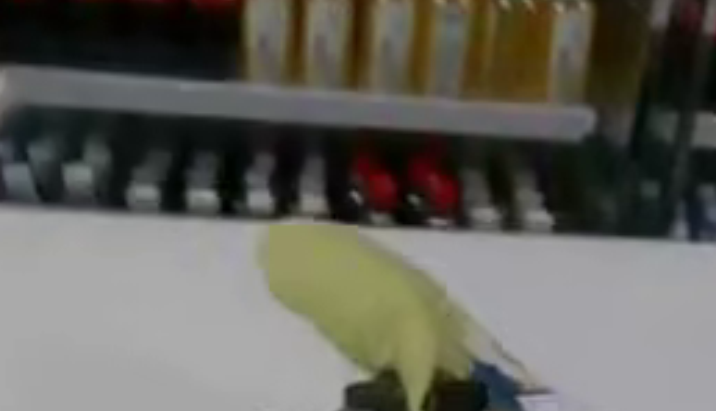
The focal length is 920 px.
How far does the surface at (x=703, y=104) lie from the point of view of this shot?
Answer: Approx. 114.0 cm
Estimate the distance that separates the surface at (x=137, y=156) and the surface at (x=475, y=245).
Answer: Approx. 77.2 cm
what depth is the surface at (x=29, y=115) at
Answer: Approx. 129.9 cm
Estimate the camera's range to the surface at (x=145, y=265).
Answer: Approx. 54.3 cm
